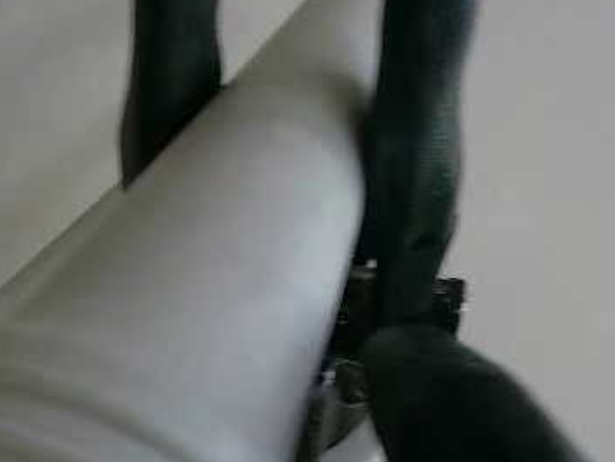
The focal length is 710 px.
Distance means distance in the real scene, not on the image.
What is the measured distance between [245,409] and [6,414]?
2.6 cm

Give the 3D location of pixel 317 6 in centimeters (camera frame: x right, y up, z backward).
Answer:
(0.2, 4.4, -14.6)

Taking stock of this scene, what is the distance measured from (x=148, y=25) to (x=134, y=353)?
77mm

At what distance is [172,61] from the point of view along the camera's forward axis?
127mm

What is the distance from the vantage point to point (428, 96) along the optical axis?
11.0 cm

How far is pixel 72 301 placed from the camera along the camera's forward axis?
78mm

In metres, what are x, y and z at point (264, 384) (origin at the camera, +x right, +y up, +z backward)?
(-0.005, -0.018, -0.081)

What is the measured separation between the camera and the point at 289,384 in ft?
0.276

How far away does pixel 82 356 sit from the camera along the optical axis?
6.4 cm

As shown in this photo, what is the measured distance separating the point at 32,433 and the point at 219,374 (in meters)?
0.024

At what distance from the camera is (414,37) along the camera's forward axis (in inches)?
4.20

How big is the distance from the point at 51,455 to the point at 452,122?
81mm

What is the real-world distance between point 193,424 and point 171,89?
0.078 m

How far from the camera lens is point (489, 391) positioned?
83 mm

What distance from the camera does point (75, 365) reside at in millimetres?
62

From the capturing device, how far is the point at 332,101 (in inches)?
4.56

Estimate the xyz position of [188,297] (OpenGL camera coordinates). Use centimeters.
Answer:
(-1.4, -0.8, -8.3)
